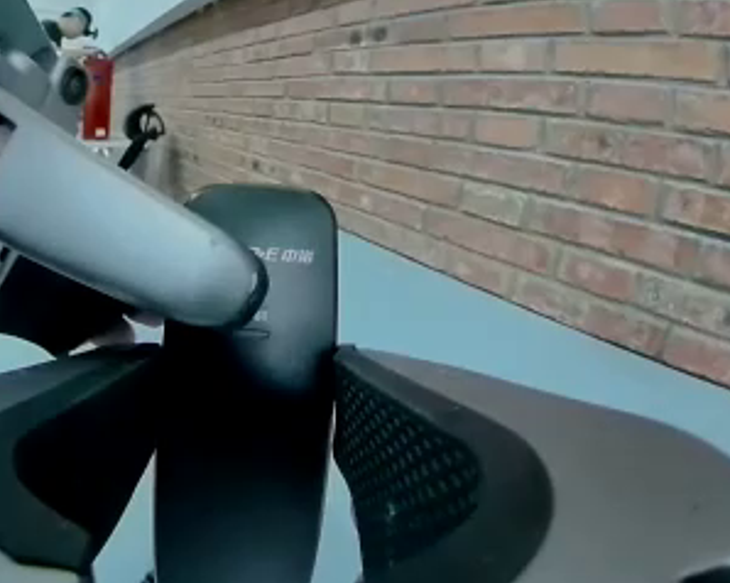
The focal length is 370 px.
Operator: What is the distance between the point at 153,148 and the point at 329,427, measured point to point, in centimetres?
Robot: 210.1 centimetres
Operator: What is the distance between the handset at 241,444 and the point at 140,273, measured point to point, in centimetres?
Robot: 5.7 centimetres
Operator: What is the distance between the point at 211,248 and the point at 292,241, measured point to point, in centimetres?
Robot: 2.5 centimetres
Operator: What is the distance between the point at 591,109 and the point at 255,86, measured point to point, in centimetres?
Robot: 92.1 centimetres
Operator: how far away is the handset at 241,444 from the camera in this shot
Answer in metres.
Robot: 0.106 metres
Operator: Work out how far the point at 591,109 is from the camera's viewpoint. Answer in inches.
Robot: 18.6 inches
